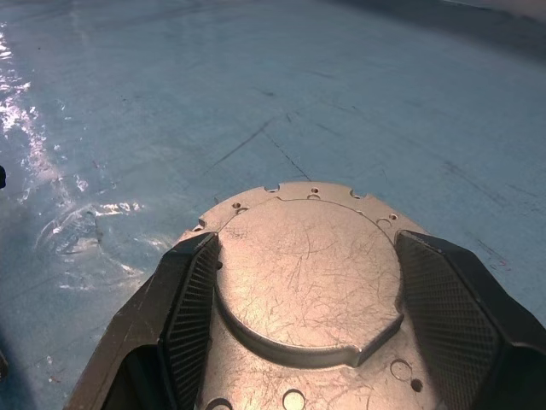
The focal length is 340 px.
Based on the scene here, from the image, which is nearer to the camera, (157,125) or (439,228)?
(439,228)

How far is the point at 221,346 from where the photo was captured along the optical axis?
0.09 metres

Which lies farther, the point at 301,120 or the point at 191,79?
the point at 191,79

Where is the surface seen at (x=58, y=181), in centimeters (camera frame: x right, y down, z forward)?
(-12.4, -1.5, 19.3)

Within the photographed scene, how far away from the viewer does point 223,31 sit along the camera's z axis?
0.39m

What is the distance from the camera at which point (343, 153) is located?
0.21 m

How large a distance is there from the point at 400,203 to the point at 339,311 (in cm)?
11.3

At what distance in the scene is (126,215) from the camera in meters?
0.17

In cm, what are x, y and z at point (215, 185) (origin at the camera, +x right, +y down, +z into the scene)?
(-3.1, -1.2, 19.1)

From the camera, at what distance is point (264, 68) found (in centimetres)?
30.9

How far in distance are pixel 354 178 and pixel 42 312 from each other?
0.546 ft

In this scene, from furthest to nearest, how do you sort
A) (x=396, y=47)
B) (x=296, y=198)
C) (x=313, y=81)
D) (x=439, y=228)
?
1. (x=396, y=47)
2. (x=313, y=81)
3. (x=439, y=228)
4. (x=296, y=198)

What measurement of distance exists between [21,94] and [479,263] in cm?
33.7

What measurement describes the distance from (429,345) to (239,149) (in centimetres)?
16.4

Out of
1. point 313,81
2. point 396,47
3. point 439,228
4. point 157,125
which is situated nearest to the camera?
point 439,228

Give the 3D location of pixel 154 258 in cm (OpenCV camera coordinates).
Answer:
(-5.3, 2.4, 15.4)

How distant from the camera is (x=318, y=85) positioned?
0.28 m

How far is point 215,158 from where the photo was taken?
0.686 ft

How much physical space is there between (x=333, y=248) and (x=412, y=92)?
0.755 feet

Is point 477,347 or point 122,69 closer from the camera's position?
point 477,347

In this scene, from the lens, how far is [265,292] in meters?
0.09

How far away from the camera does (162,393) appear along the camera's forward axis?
0.06m

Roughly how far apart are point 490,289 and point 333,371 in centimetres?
3.9
